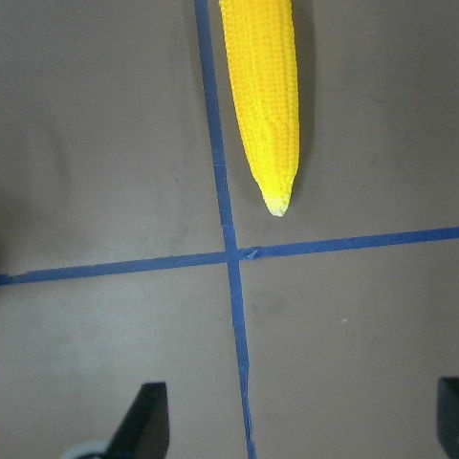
Prompt: The corn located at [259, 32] left of the gripper?
Response: Yes.

Prompt: wrist view, how much up or down to line the jaws with the corn, in cm? Just the number. Use signs: + is up.
Response: 17.5

Prompt: Quick one: depth of the corn, in cm? Just the number.
Response: 29.6

